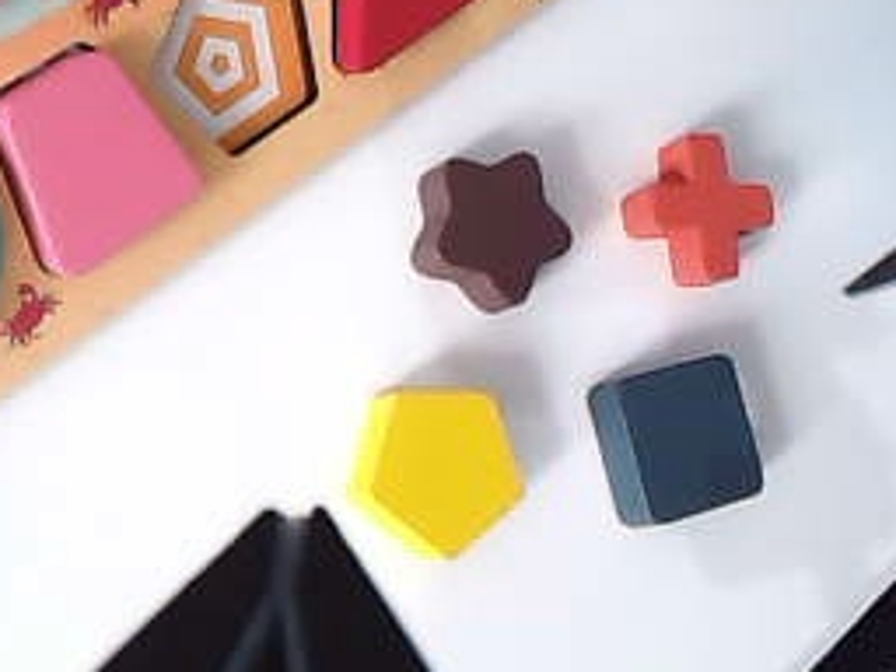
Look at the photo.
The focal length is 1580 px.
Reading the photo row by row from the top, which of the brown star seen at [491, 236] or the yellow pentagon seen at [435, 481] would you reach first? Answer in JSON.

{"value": "the brown star"}

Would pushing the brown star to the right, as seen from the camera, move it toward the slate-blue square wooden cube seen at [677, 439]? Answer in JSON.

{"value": "yes"}

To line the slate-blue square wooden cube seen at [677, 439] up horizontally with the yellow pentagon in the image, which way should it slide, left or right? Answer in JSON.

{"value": "left"}

